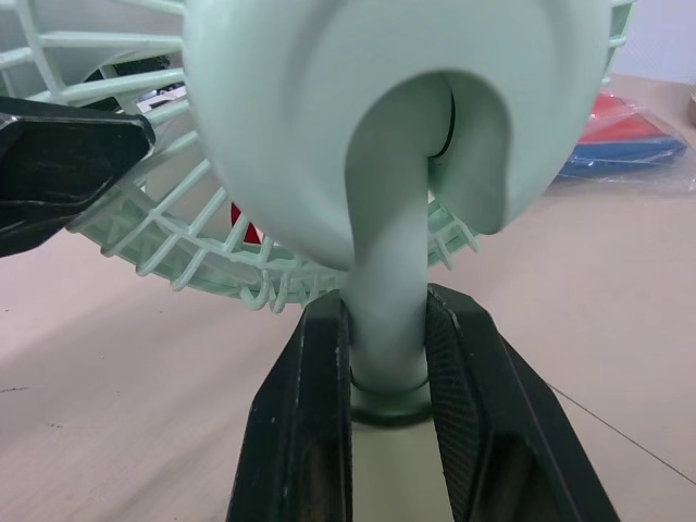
- How far apart, point to point, are point 56,446 and point 131,459? I need it in centimeters.
- 5.6 cm
- I want the one farther from the camera, point 508,360 or point 193,216.
- point 193,216
- How far does point 131,459 lie from the point of view of this shot? I need it in centimeters.
- 22.7 cm
- How far is point 56,446 from where the picture was taken? I need it in centimeters.
- 24.5 cm
- How far does point 51,89 lie from the point of view of this shot? I need it in centimeters.
- 7.6 cm
- how far away is point 110,498 from the camera in this shot
I need it in centimeters.
- 21.2 cm
- i need the depth for point 108,200
I need it in centimeters.
- 8.1 cm
